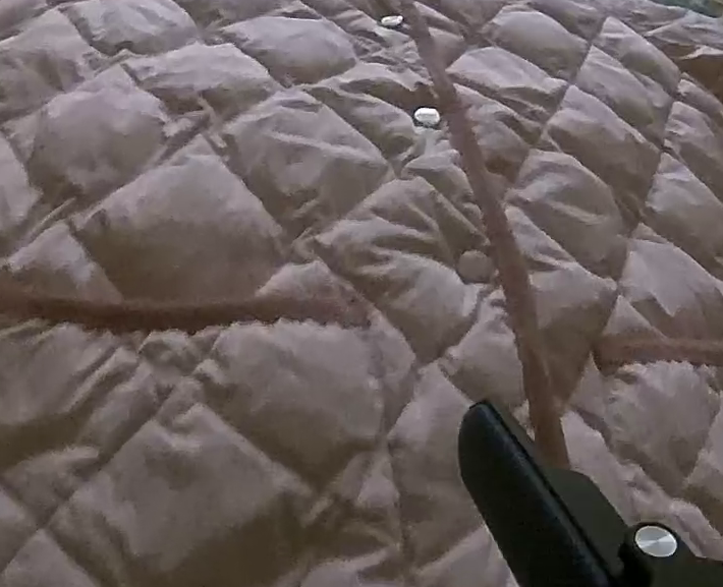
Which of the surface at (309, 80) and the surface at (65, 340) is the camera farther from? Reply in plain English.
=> Seen from the camera, of the surface at (309, 80) and the surface at (65, 340) the further one is the surface at (309, 80).
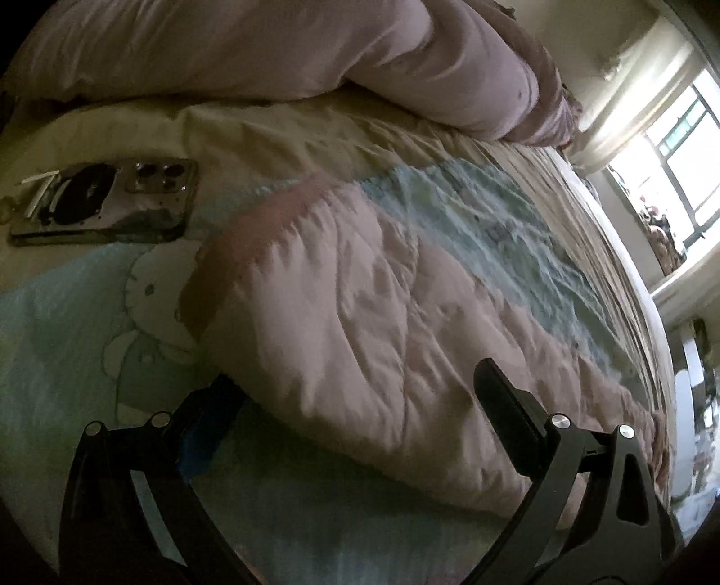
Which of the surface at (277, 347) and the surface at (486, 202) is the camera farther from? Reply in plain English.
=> Seen from the camera, of the surface at (277, 347) and the surface at (486, 202) the further one is the surface at (486, 202).
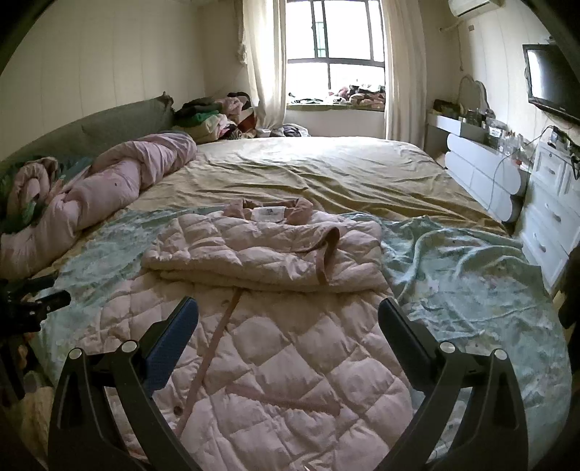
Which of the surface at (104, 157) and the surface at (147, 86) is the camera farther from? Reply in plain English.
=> Seen from the camera, of the surface at (104, 157) and the surface at (147, 86) the further one is the surface at (147, 86).
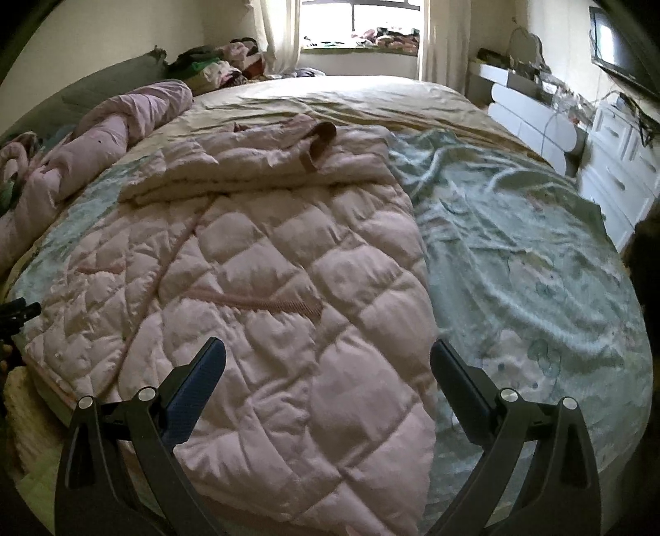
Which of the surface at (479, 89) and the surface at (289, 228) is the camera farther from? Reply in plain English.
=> Seen from the camera, of the surface at (479, 89) and the surface at (289, 228) the further one is the surface at (479, 89).
